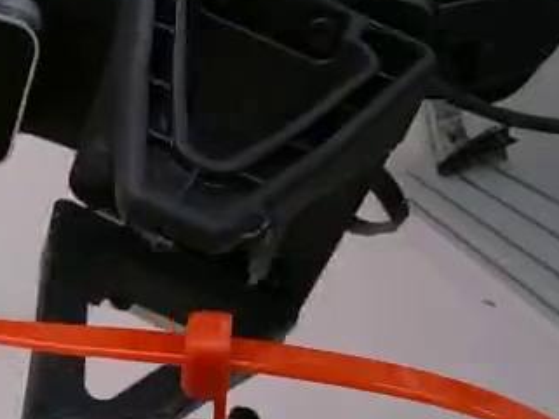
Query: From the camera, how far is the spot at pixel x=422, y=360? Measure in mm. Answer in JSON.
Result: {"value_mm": 664}
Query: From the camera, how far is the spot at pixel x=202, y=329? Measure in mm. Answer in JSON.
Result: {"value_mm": 83}
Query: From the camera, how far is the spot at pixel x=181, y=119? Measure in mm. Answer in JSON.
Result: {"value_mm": 103}
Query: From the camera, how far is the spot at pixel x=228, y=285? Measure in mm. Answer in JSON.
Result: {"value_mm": 164}
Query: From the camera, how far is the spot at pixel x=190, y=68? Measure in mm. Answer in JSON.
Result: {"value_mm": 121}
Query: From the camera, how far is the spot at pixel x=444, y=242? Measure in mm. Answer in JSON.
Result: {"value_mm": 824}
